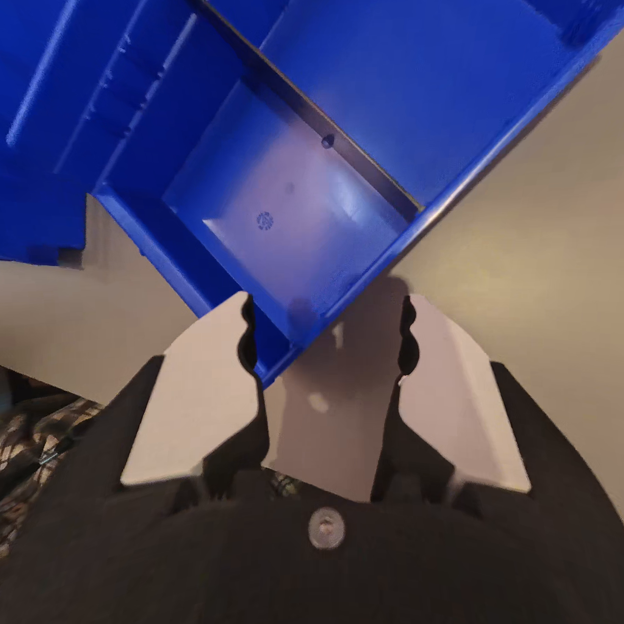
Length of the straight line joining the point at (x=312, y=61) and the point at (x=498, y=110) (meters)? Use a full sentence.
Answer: In the real scene, the point at (x=312, y=61) and the point at (x=498, y=110) are separated by 0.134m, point to point.
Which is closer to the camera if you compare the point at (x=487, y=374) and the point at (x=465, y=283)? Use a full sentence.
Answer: Of the point at (x=487, y=374) and the point at (x=465, y=283), the shallower in depth is the point at (x=487, y=374).
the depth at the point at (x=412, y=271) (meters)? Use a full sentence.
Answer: The z-distance from the camera to the point at (x=412, y=271) is 0.215m.
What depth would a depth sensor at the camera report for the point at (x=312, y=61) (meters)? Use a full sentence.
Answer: The camera depth at the point at (x=312, y=61) is 0.224m.
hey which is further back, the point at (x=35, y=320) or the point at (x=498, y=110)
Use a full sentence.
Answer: In this photo, of the point at (x=35, y=320) and the point at (x=498, y=110), the more distant one is the point at (x=35, y=320).
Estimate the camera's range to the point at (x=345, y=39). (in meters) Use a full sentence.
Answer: The point at (x=345, y=39) lies at roughly 0.214m from the camera.
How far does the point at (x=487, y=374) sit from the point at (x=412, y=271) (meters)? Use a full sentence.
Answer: The Euclidean distance from the point at (x=412, y=271) to the point at (x=487, y=374) measures 0.142m.
